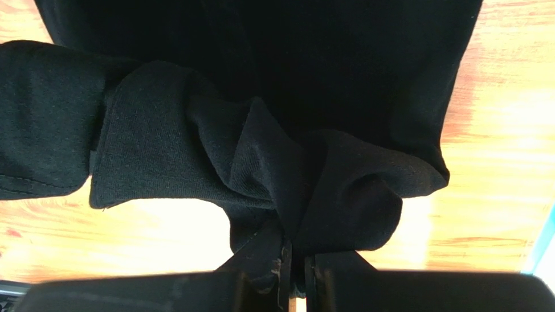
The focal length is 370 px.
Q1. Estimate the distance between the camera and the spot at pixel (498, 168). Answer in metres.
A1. 0.22 meters.

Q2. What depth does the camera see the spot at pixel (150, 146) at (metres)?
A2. 0.13 meters.

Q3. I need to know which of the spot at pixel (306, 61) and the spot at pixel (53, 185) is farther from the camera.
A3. The spot at pixel (306, 61).

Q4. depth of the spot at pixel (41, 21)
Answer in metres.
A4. 0.23 meters.

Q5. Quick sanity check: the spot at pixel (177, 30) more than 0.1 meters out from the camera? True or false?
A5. True.

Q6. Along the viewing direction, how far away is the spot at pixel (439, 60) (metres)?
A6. 0.17 meters.

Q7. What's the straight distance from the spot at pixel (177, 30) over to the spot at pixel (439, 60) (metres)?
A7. 0.14 meters.

